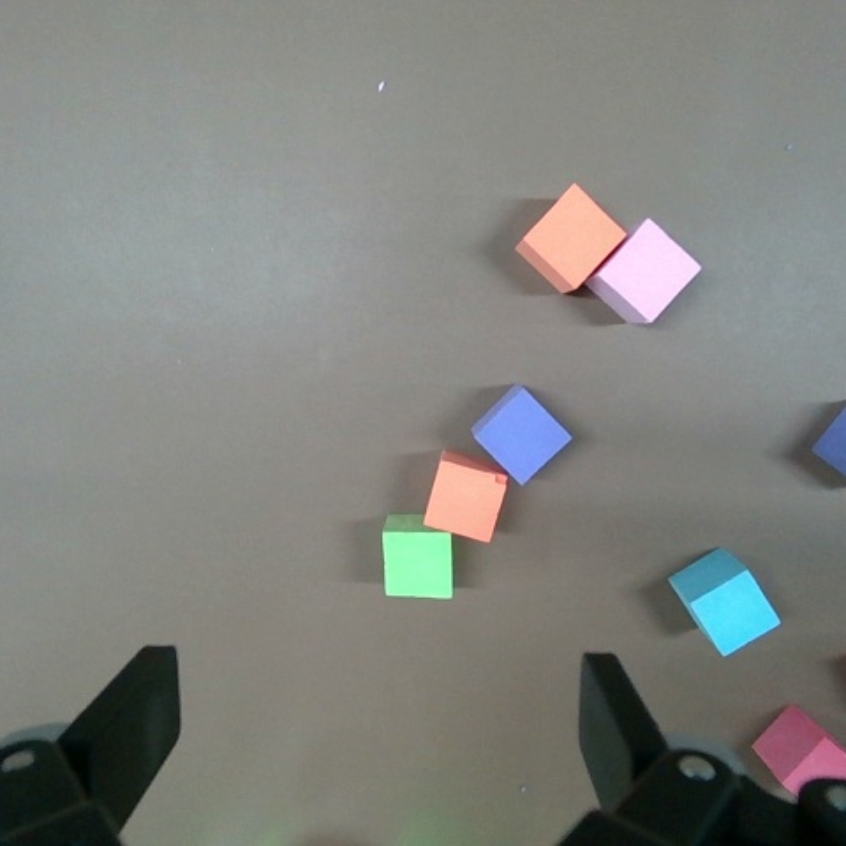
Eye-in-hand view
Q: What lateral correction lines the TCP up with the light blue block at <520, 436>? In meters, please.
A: 0.091 to the right
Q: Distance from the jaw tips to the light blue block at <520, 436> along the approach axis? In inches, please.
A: 16.3
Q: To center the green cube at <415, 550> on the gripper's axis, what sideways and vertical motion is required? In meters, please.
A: 0.002 to the right / 0.081 down
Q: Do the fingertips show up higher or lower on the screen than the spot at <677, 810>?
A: higher
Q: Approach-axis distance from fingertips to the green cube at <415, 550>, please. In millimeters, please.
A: 431
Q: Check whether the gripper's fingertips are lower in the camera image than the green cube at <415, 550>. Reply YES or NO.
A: YES
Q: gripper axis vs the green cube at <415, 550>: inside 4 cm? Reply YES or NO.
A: NO
